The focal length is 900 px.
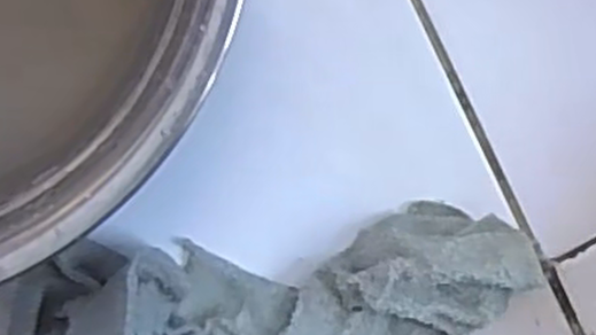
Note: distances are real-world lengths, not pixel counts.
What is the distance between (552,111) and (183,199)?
0.142 meters

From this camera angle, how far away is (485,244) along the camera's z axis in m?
0.305

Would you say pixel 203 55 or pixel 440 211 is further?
pixel 440 211

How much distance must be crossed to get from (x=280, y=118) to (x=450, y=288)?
0.086 m

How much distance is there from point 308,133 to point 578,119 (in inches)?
4.06

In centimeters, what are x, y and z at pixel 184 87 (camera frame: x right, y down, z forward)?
(-3.2, -2.2, 25.0)

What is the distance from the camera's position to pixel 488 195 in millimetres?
333

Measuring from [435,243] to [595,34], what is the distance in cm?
10.3

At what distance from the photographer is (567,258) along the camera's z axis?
0.343m

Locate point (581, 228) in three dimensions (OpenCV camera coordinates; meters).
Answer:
(0.108, 0.023, 0.341)

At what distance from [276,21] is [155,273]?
0.100m

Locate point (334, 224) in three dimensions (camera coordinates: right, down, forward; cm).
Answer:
(1.4, 2.1, 33.4)

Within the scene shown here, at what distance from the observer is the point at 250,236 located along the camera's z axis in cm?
33.2

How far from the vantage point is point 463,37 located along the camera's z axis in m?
0.327

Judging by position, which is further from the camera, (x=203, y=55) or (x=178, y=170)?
(x=178, y=170)

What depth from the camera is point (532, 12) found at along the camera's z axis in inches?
12.96

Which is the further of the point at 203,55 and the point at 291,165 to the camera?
the point at 291,165

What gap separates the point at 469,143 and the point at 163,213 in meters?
0.115

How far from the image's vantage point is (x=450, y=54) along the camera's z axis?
0.327 metres

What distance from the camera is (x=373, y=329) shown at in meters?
0.328

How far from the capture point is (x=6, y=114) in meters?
0.346
